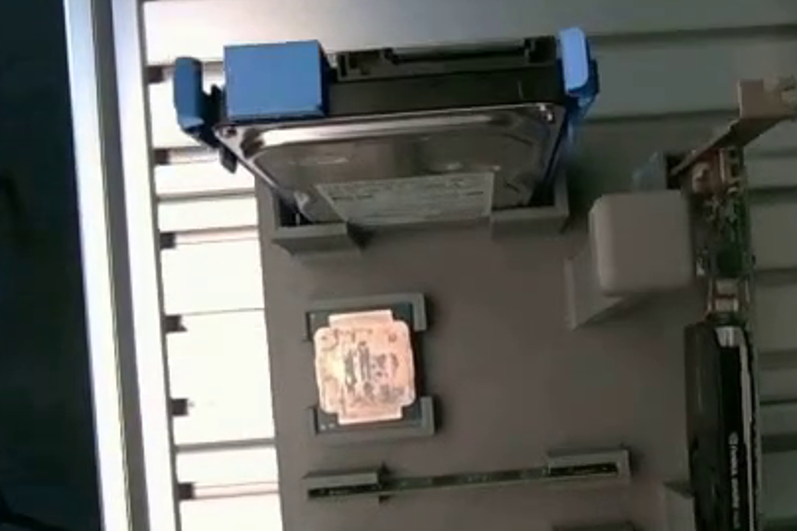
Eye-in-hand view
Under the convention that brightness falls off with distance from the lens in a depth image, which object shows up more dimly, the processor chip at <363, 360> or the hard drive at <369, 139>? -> The processor chip
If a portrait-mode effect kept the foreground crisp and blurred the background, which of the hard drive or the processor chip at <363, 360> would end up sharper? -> The hard drive
